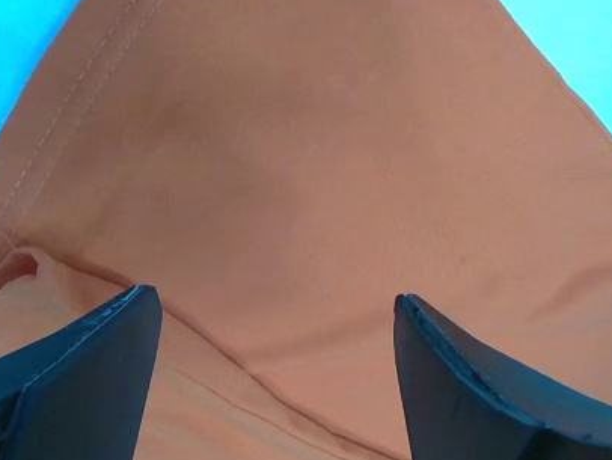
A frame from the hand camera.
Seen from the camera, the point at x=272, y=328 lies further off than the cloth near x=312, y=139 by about 3 cm.
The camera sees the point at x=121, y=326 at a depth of 12 cm.
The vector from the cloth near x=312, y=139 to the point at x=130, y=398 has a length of 12 cm.
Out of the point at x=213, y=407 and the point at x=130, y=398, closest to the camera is the point at x=130, y=398.
